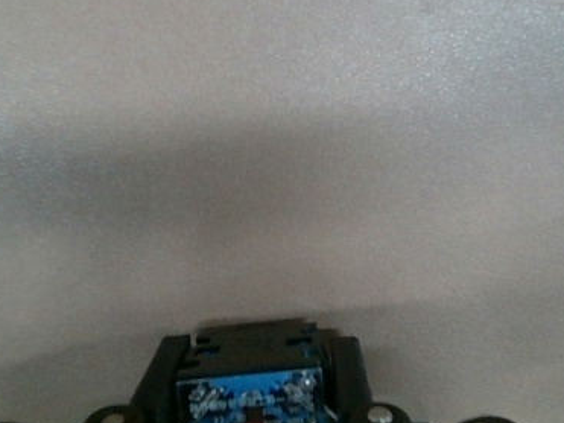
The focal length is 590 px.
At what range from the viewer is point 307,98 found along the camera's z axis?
156 mm

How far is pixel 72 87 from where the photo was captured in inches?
6.22

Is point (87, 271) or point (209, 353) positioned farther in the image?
point (87, 271)

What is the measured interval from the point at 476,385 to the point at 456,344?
0.01 metres

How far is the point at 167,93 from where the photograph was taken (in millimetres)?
157

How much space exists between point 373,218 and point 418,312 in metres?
0.03

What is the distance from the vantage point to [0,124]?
0.16 m

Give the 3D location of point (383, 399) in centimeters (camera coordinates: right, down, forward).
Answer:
(2.9, 5.3, 17.1)

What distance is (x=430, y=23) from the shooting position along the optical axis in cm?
15.0

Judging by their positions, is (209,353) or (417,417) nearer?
(209,353)

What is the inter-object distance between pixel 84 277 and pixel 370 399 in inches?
3.38

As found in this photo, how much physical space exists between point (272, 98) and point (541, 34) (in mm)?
73

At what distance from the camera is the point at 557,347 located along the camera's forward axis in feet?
0.54

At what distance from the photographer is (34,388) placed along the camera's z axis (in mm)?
175

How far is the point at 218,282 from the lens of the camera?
0.546ft

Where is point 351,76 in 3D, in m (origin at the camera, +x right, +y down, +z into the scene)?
(0.019, -0.036, 0.154)

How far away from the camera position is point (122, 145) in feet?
0.53

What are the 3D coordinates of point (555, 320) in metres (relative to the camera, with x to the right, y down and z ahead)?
(0.076, 0.030, 0.164)

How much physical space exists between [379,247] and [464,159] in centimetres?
3.3

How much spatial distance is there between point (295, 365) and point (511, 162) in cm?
7.9

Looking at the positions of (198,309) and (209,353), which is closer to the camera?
(209,353)
